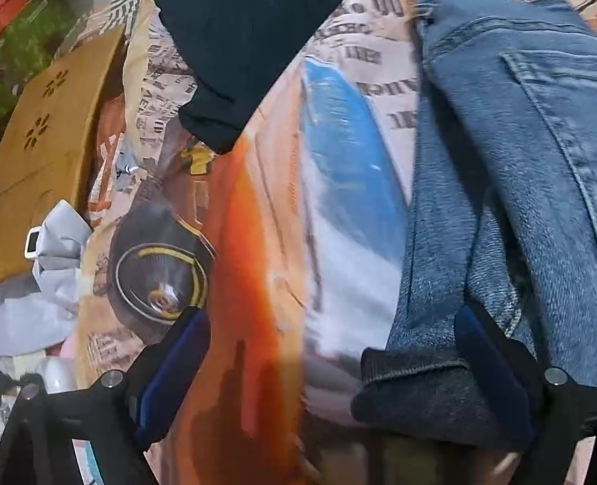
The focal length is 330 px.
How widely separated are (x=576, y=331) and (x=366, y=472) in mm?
87

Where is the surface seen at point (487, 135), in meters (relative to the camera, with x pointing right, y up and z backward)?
(0.075, 0.042, -0.111)

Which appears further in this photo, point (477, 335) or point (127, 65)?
point (127, 65)

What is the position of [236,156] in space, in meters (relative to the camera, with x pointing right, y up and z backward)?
(-0.049, 0.067, -0.249)

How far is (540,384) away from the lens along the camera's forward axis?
58 millimetres

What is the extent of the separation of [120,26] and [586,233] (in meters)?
0.789

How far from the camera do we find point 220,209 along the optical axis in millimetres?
238

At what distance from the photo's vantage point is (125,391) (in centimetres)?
6.7

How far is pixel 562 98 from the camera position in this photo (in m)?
0.097

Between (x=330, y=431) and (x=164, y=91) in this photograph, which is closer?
(x=330, y=431)

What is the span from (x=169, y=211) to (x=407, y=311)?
23.8 cm

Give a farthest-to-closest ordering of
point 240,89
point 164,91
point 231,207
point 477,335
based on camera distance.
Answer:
point 164,91 → point 240,89 → point 231,207 → point 477,335

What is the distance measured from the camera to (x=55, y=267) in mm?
310

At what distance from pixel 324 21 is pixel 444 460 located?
0.325 meters

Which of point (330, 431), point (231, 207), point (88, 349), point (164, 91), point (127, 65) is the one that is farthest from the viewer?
point (127, 65)

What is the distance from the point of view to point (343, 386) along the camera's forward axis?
4.47 inches

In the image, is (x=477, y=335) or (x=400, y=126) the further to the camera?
(x=400, y=126)

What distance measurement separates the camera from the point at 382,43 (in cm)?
22.4

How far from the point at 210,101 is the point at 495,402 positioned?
1.103 ft

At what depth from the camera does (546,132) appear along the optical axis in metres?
0.097

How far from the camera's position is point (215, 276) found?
0.202 m

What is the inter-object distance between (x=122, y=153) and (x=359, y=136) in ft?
1.173

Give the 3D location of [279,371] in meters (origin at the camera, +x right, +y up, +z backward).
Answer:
(-0.009, -0.053, -0.129)
